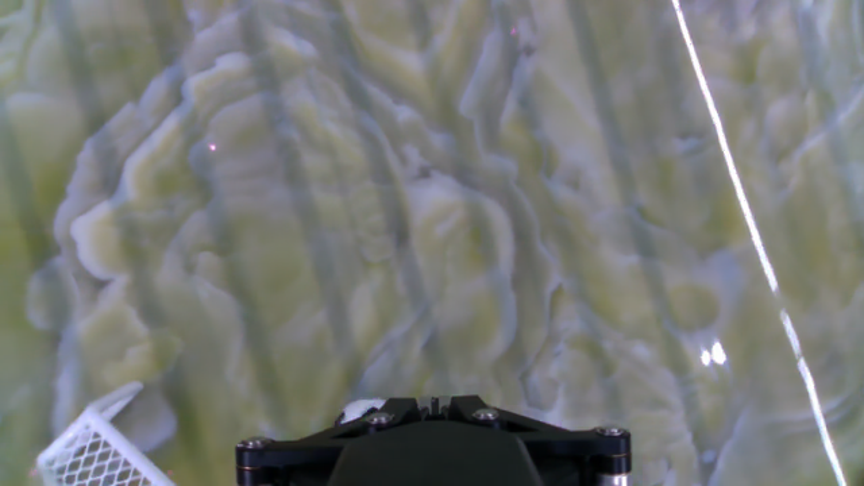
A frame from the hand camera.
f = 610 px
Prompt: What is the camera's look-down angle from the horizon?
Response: 84 degrees

